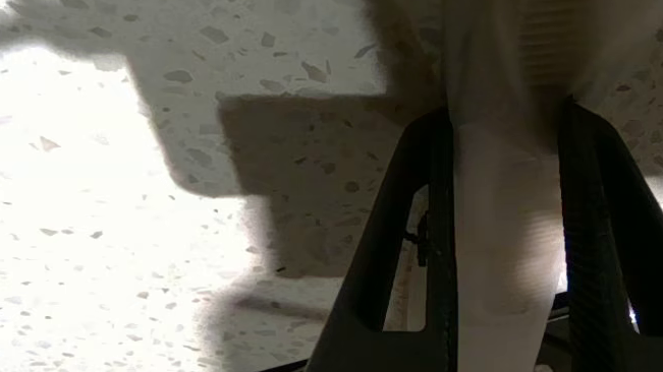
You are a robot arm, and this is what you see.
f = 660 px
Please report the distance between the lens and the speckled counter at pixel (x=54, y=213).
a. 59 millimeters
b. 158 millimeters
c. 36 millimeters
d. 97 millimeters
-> b.
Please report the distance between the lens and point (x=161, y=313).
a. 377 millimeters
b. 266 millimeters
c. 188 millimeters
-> c.
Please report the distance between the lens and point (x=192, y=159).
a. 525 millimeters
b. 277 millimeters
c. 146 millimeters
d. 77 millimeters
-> c.
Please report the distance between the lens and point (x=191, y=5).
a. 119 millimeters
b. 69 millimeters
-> a.
